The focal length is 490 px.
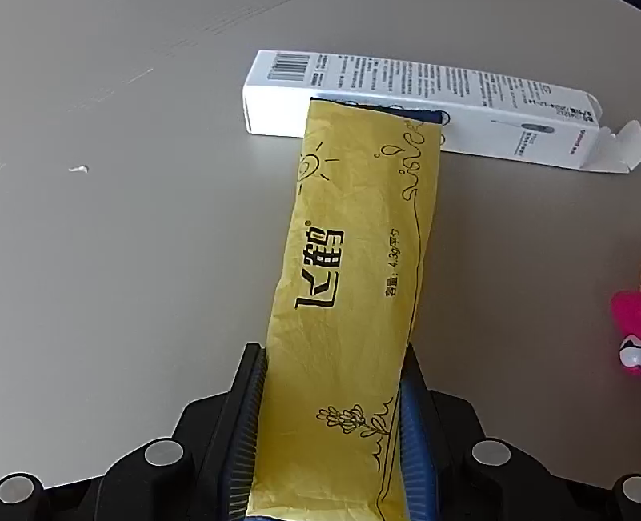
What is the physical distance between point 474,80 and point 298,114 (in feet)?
0.230

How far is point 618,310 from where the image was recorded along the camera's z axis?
0.436 ft

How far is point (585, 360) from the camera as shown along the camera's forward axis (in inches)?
5.52

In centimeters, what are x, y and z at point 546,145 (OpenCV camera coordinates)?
(8.8, -4.5, 17.5)

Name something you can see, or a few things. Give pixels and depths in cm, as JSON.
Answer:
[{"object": "grey table", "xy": [7, 237], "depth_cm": 17.1}, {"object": "long yellow wrapper", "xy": [356, 292], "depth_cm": 12.0}, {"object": "white carton", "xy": [408, 102], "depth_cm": 17.1}]

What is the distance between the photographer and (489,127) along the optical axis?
0.569 feet

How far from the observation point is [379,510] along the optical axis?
9.3cm

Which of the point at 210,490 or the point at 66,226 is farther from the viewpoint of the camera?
the point at 66,226

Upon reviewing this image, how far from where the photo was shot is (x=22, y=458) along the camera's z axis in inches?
4.86

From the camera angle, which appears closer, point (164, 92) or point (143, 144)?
point (143, 144)

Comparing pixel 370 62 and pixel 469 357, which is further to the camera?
pixel 370 62

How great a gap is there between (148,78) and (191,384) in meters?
0.161

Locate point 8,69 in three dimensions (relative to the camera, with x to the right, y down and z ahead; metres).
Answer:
(-0.138, -0.083, 0.174)

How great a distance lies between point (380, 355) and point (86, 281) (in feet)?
0.354

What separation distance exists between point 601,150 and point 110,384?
0.201 meters

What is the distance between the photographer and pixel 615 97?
0.712 ft

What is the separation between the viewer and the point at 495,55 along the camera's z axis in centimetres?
23.3

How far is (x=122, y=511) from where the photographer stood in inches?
2.50
